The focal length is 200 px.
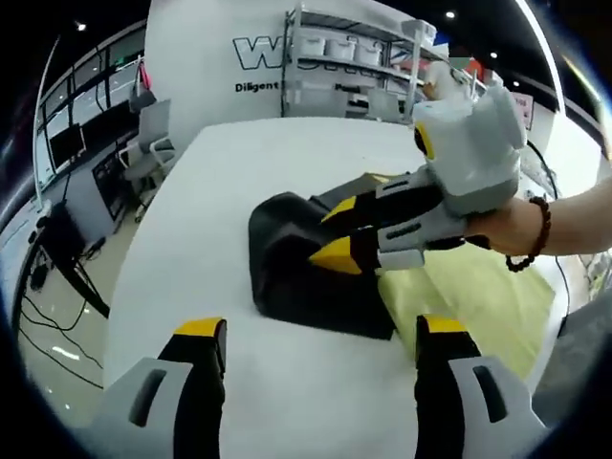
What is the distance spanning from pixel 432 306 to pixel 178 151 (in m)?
2.75

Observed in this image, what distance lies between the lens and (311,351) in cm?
14.5

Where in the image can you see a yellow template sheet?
(488, 297)

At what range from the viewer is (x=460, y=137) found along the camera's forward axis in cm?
8.2

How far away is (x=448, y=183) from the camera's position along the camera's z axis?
0.321 feet

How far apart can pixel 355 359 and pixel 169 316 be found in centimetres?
17.9

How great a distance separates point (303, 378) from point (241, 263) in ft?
0.45

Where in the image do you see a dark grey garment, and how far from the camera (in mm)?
(288, 277), 189 mm

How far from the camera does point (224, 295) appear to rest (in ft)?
0.59

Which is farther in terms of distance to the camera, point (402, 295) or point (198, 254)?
point (198, 254)

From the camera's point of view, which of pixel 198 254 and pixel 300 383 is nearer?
pixel 300 383

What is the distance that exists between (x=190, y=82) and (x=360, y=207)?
2.57 metres

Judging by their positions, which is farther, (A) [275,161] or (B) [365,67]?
(B) [365,67]

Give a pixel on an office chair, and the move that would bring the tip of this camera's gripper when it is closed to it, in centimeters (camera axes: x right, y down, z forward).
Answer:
(153, 143), offset (-119.1, -69.9, 96.8)

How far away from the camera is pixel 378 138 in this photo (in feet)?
2.20

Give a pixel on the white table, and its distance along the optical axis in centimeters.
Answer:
(190, 220), 26.3 centimeters

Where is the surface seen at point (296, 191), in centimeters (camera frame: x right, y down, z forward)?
(-2.3, -6.2, 33.2)

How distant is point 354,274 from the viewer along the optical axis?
7.91 inches

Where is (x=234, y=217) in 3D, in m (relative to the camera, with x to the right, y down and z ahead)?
(-0.107, -0.017, 0.273)

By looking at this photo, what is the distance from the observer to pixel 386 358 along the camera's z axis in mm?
139

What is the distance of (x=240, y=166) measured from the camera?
40.7 cm
